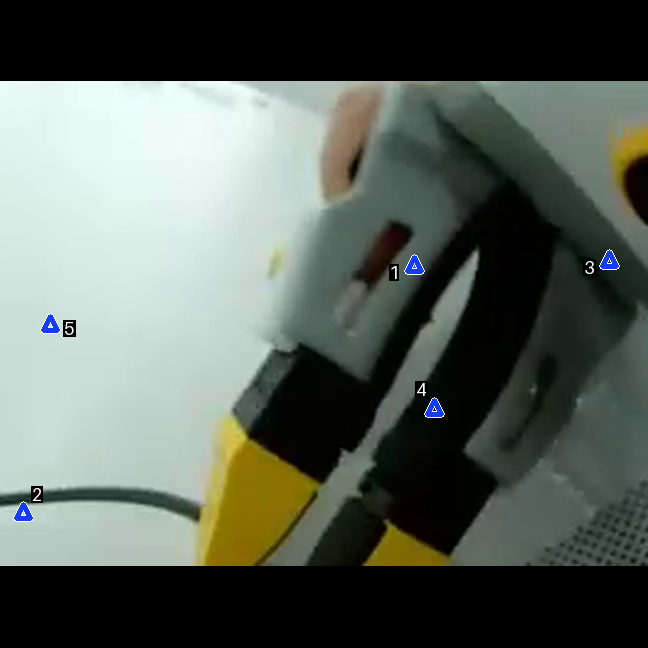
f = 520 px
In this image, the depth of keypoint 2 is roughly 22 cm.
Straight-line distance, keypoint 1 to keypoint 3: 5 cm.
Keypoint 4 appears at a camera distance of 12 cm.
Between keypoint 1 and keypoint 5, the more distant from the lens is keypoint 5.
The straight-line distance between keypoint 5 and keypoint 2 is 16 cm.
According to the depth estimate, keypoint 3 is 11 cm from the camera.
